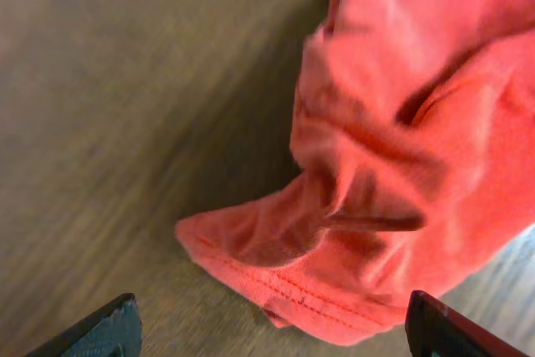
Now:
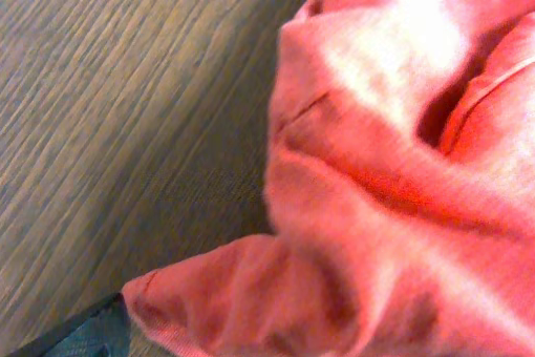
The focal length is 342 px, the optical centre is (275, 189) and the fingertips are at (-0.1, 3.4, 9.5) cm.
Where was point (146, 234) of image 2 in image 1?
[194, 188]
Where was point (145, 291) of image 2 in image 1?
[194, 226]
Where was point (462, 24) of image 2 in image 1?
[442, 47]
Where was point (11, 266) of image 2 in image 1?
[93, 203]
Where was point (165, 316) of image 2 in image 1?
[207, 242]
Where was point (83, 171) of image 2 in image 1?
[150, 139]
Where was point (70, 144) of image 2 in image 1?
[142, 117]
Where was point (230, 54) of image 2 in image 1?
[264, 56]
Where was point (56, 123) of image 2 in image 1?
[132, 101]
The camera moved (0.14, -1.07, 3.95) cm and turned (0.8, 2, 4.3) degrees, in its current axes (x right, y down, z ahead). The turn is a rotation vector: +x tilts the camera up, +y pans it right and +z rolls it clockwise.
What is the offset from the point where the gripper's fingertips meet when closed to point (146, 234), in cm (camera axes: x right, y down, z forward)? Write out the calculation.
Match in image 1: (194, 188)
Lens distortion: small
With the camera's turn undone = (194, 188) rotated by (-0.8, -2, -4.3) degrees = (182, 199)
Disparity in x = 182 − 146 = 36 px
Pixels from centre = 182 − 275 = -93 px
Depth = (focal length × move right − pixels from centre × move ahead) / disparity = (342 × 0.14 − (-93) × 3.95) / 36 = (47.88 − (-367.35)) / 36 = 415.23 / 36 = 11.5 cm
Right of the camera = (x − centre x) × depth / focal length = (146 − 275) × 11.5 / 342 = -4.3 cm
Down from the camera = (y − centre y) × depth / focal length = (234 − 189) × 11.5 / 342 = 1.5 cm
From the fingertips = (right, down, depth) − fingertips = (-4.3, 1.5, 11.5) − (-0.1, 3.4, 9.5) = (-4.2, -1.9, 2.0) cm
Between the fingers? no
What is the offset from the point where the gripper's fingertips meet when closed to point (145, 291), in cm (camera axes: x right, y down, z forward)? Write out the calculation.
Match in image 1: (194, 226)
Lens distortion: small
With the camera's turn undone = (194, 226) rotated by (-0.8, -2, -4.3) degrees = (184, 238)
Disparity in y = 238 − 291 = -53 px
Pixels from centre = 238 − 189 = 49 px
Depth = (focal length × move down − pixels from centre × move ahead) / disparity = (342 × (-1.07) − 49 × 3.95) / (-53) = (-365.94 − 193.55) / (-53) = -559.49 / (-53) = 10.6 cm
Right of the camera = (x − centre x) × depth / focal length = (145 − 275) × 10.6 / 342 = -4.0 cm
Down from the camera = (y − centre y) × depth / focal length = (291 − 189) × 10.6 / 342 = 3.2 cm
From the fingertips = (right, down, depth) − fingertips = (-4.0, 3.2, 10.6) − (-0.1, 3.4, 9.5) = (-3.9, -0.2, 1.1) cm
Between the fingers? maybe
